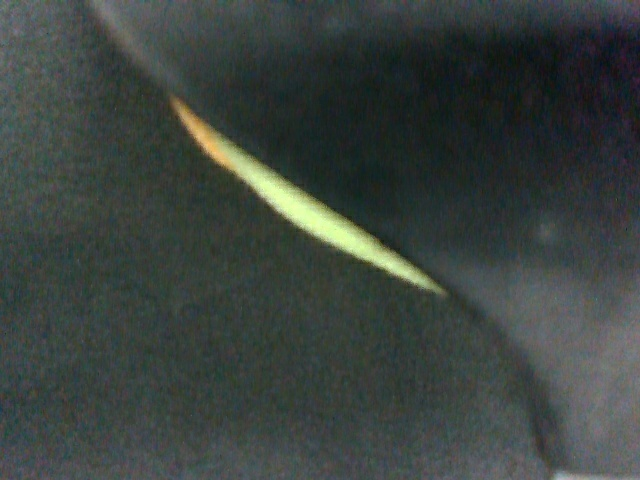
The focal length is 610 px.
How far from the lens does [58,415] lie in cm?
12.4

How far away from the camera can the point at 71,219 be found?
0.124 metres

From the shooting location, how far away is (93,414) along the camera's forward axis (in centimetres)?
12.4

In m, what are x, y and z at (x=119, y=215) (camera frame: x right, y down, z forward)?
(-0.041, -0.005, 0.124)

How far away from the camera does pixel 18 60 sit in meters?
0.124

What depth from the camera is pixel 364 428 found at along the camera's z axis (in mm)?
122

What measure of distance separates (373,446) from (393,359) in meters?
0.018

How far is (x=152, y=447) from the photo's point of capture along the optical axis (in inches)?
4.86

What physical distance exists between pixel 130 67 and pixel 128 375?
62 millimetres

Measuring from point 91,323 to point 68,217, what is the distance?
2.2 centimetres

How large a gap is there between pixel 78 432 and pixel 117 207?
1.81 inches

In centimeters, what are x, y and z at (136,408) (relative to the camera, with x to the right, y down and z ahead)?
(-3.7, 3.4, 12.3)

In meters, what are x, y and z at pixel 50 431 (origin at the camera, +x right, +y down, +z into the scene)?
(-0.055, 0.038, 0.124)

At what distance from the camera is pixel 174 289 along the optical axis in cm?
12.3

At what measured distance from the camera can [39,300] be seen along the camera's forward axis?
4.89 inches

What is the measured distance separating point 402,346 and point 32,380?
0.246 feet

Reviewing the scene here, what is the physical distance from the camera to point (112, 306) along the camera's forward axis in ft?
0.406

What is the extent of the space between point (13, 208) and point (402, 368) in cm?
8.5
